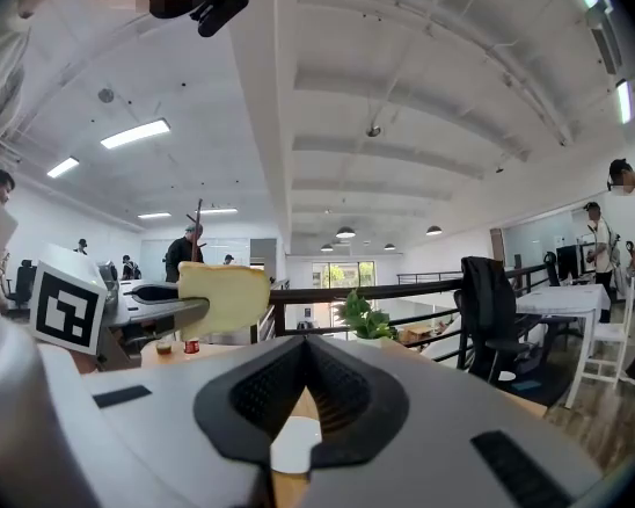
Say how far the plant at pixel column 363, row 316 is from point column 180, row 224. (in m) Just the number.

6.63

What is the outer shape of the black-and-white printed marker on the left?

The marker is roughly square.

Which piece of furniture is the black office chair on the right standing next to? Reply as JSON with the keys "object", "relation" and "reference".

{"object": "black office chair", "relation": "next to", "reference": "white table"}

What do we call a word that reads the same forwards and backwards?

A palindrome

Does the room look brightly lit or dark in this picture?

The room looks brightly lit.

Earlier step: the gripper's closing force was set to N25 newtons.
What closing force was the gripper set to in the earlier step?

The gripper's closing force was set to N25 newtons.

Point column 263, row 205 further away than the plant at pixel column 363, row 316?

Yep.

